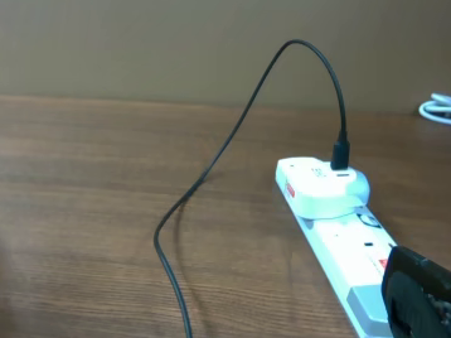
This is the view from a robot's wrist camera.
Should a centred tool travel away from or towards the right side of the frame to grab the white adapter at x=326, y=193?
towards
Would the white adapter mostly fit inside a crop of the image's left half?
no
